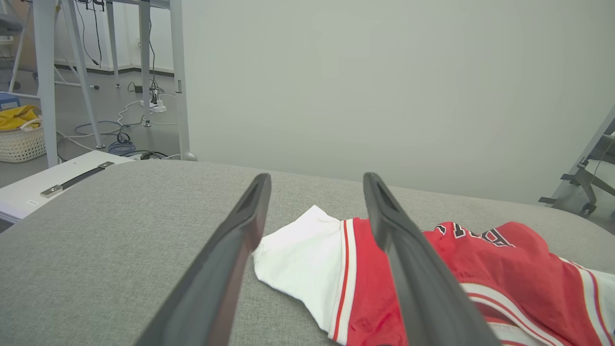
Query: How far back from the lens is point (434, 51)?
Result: Roughly 56.3 cm
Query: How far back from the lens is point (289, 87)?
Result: Roughly 61.5 cm
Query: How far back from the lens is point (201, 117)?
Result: Roughly 66.6 cm
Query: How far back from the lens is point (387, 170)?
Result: Roughly 71.6 cm
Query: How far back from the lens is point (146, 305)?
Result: Roughly 20.5 cm
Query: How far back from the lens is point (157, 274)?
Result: Roughly 23.2 cm
